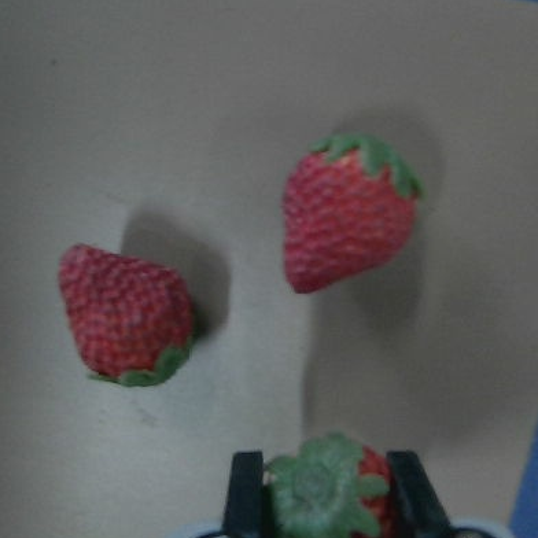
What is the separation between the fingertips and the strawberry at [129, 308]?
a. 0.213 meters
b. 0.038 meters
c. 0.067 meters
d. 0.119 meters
c.
